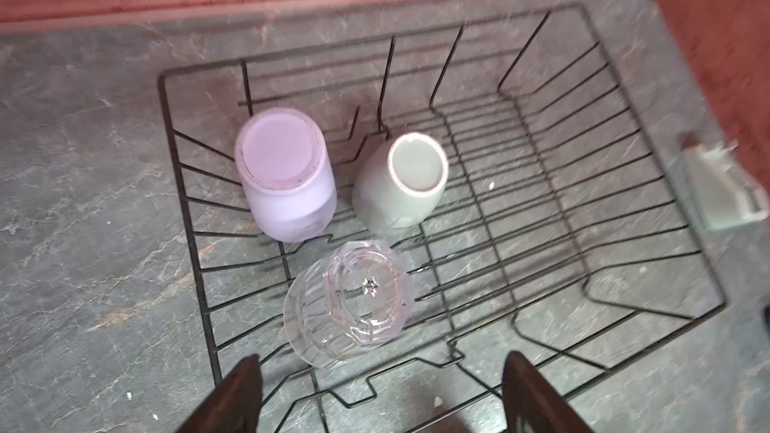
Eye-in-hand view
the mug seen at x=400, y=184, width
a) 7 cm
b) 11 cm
a)

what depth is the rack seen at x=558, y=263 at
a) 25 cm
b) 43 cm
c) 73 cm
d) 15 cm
b)

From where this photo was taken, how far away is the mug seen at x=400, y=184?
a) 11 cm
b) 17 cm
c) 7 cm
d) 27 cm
d)

